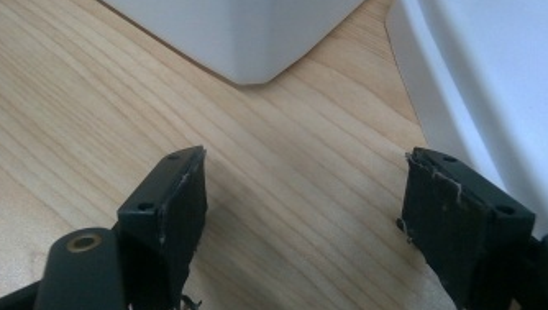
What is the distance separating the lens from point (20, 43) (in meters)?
0.143

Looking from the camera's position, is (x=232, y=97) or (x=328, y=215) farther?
(x=232, y=97)

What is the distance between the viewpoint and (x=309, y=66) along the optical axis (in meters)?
0.138

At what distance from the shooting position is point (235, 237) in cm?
10.4

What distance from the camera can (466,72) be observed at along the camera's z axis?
105 mm

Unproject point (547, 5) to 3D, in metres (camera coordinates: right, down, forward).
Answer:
(0.087, -0.048, 0.114)

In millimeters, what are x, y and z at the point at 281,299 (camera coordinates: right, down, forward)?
(2, 39, 95)

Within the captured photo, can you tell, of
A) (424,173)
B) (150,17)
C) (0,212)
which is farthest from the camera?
(150,17)

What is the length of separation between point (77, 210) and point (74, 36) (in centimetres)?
7.9

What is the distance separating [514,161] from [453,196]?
0.097 feet

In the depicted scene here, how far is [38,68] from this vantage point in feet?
0.446

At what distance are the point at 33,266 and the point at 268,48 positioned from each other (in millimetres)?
93

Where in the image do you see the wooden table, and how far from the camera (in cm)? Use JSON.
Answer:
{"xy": [46, 86], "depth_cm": 13.2}

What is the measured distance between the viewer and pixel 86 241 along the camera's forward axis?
6.5 cm

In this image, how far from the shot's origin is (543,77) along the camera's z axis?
0.325 feet

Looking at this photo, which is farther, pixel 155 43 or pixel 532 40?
pixel 155 43

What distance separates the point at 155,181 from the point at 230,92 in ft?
0.210

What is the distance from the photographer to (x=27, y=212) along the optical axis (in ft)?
0.349
